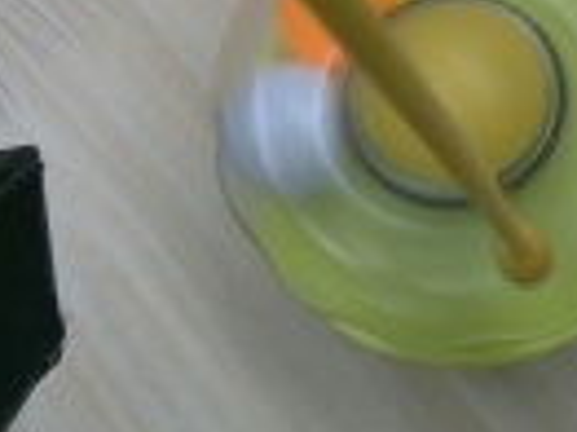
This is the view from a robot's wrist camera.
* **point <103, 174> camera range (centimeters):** 22
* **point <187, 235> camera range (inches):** 9
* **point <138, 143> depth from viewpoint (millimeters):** 223
